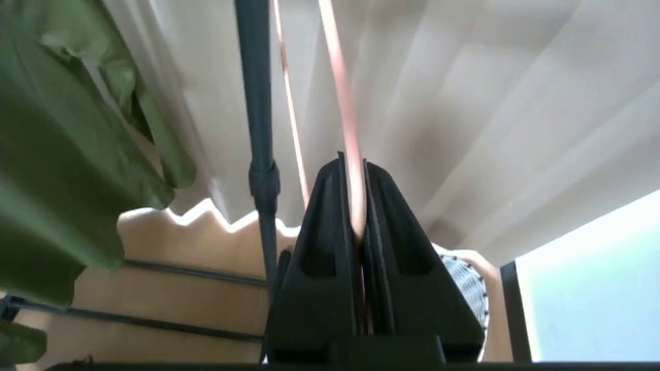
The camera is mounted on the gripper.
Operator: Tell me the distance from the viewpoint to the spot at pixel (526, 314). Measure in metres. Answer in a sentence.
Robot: Along the camera's viewing axis, the spot at pixel (526, 314) is 1.042 metres out.
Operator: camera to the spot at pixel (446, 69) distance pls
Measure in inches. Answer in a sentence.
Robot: The distance between the lens and the spot at pixel (446, 69) is 24.3 inches.
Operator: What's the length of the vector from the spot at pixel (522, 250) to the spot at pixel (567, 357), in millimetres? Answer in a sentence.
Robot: Measured in 3D, the distance from the spot at pixel (522, 250) to the spot at pixel (567, 357) is 310 millimetres.
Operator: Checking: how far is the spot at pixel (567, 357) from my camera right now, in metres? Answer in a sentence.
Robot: The spot at pixel (567, 357) sits 0.883 metres from the camera.
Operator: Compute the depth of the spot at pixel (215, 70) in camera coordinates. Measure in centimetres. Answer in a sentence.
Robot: Along the camera's viewing axis, the spot at pixel (215, 70) is 61.5 centimetres out.
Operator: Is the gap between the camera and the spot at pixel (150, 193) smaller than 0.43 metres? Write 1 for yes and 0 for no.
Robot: 0
